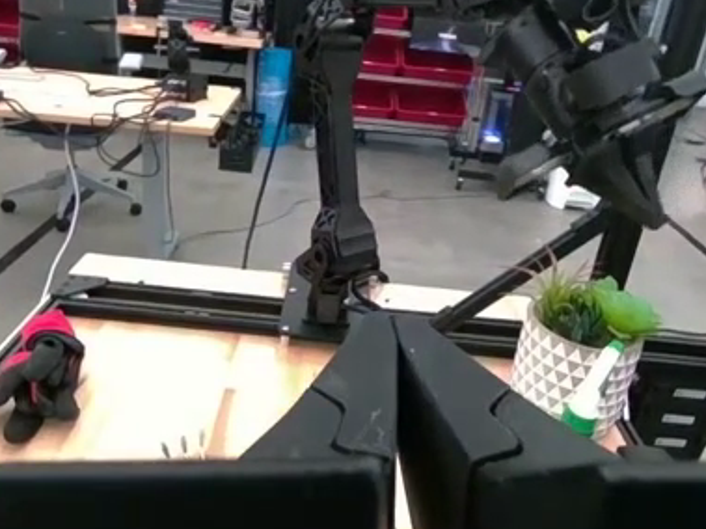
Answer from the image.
Which has the lower depth value, the spot at pixel (384, 71) or the spot at pixel (524, 235)?
The spot at pixel (524, 235)
Say the depth of the spot at pixel (215, 38).
4.24 meters
If I drew a straight line from the spot at pixel (384, 71) to the spot at pixel (291, 148), how long would it be?
0.92 meters
